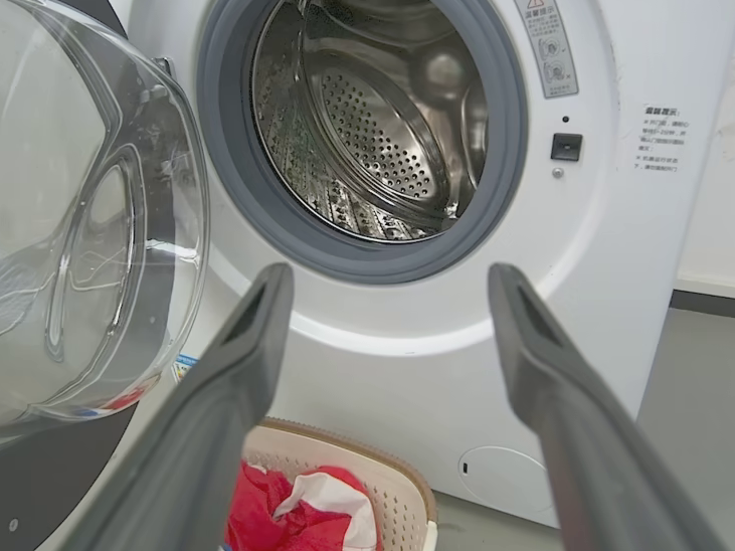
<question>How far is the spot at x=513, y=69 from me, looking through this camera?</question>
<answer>378 mm</answer>
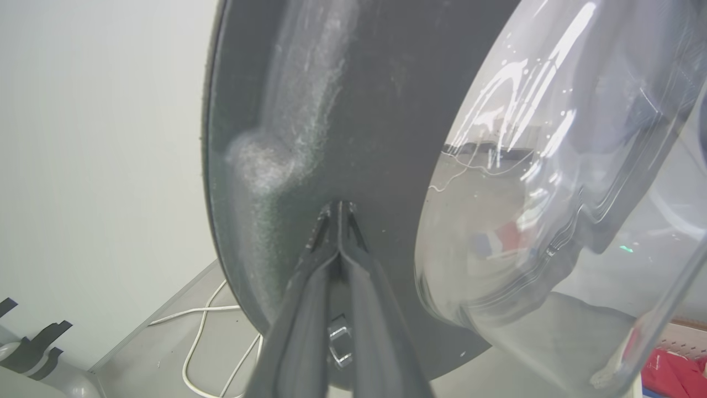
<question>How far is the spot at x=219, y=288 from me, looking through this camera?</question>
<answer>818 mm</answer>
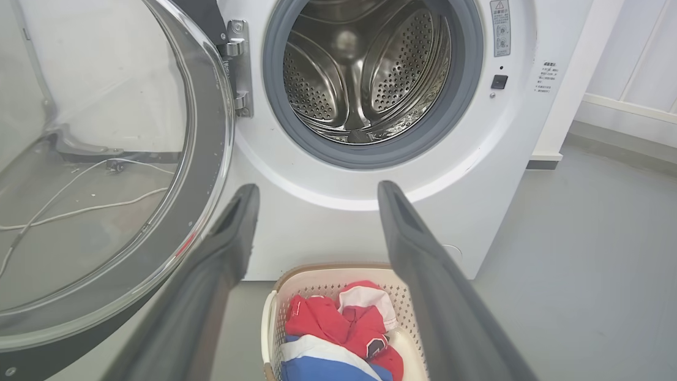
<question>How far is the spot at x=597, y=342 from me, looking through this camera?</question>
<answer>634 mm</answer>
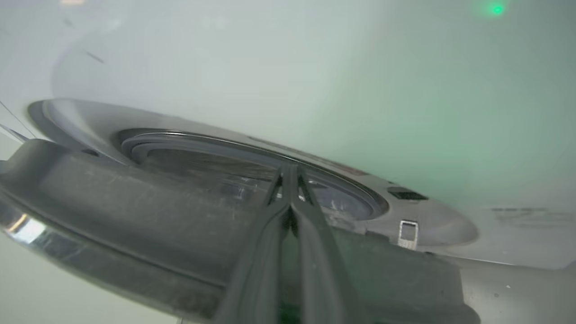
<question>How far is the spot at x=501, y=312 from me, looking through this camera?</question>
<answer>401 mm</answer>
